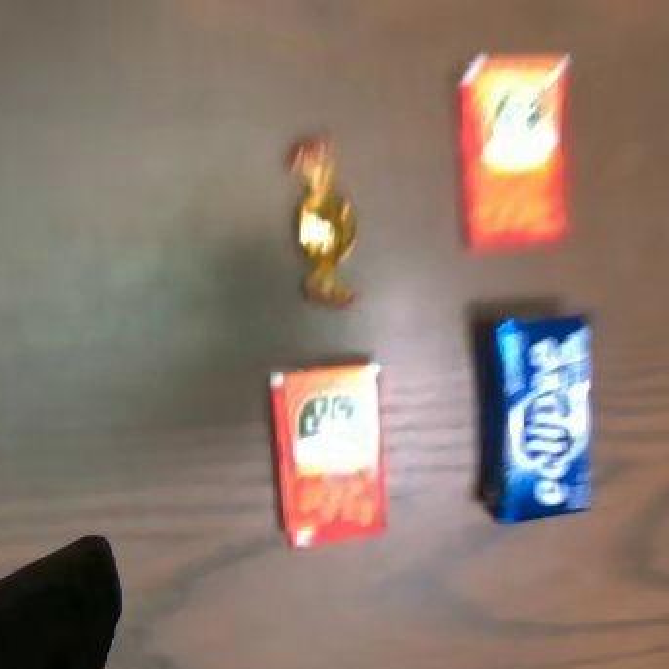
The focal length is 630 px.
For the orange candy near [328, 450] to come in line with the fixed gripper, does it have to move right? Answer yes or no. Yes.
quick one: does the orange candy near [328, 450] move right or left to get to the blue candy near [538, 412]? Right.
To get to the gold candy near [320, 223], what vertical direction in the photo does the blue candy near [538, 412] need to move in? Up.
